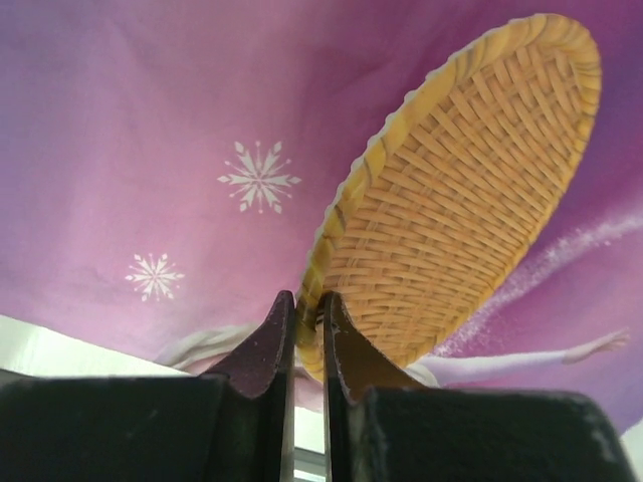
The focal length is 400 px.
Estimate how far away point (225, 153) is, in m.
0.202
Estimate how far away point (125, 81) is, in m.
0.184
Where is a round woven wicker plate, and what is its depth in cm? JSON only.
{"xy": [449, 196], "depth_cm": 17.1}
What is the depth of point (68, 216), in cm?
21.7
